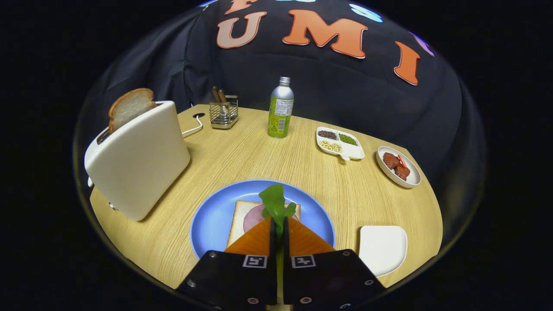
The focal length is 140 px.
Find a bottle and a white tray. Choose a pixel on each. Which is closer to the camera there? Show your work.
Bottle: pixel (281, 105), depth ≈ 34.2 cm
White tray: pixel (352, 151), depth ≈ 38.4 cm
Depths: 34.2 < 38.4
Closer: bottle
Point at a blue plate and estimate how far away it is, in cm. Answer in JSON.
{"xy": [212, 220], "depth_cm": 17.5}
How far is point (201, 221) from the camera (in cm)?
16.2
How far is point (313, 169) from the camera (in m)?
0.32
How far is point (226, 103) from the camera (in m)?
0.35
